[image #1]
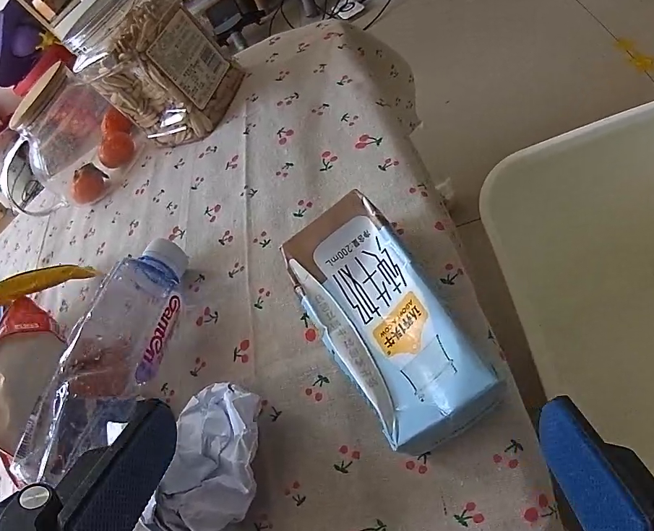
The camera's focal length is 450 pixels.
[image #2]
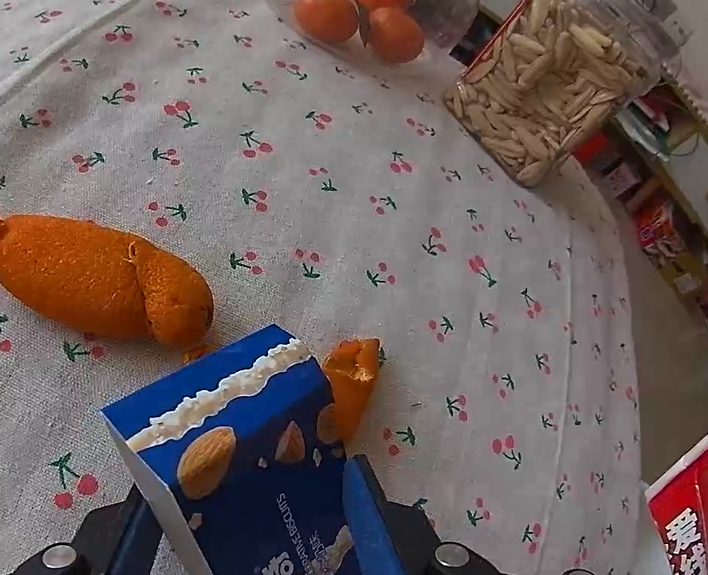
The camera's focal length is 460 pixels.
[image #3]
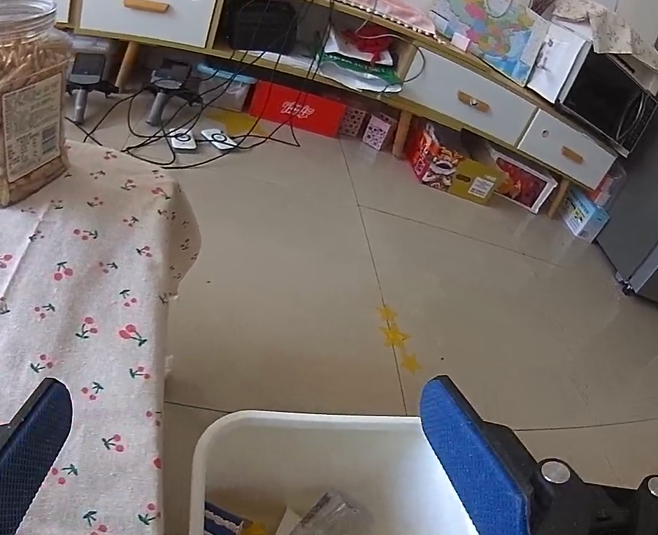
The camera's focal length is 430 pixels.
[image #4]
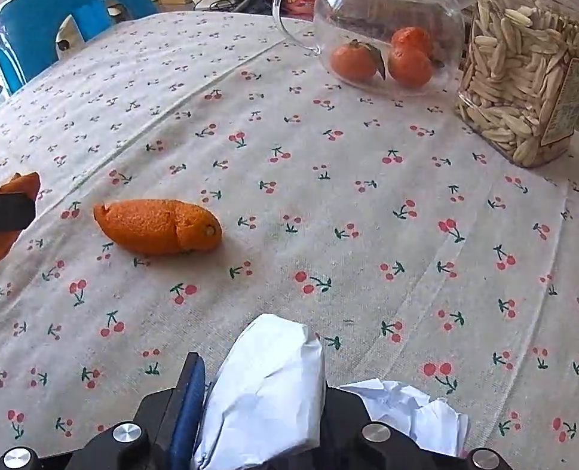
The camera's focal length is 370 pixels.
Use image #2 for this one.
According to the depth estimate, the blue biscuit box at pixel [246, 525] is eighty-nine millimetres from the camera.
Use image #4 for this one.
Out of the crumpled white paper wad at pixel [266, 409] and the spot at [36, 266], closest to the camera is the crumpled white paper wad at pixel [266, 409].
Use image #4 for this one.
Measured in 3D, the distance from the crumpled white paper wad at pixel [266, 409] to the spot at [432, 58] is three hundred four millimetres.
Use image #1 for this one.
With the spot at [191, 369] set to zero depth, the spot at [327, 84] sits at seventy-two millimetres.
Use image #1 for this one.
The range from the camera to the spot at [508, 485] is one hundred fifty-nine millimetres.
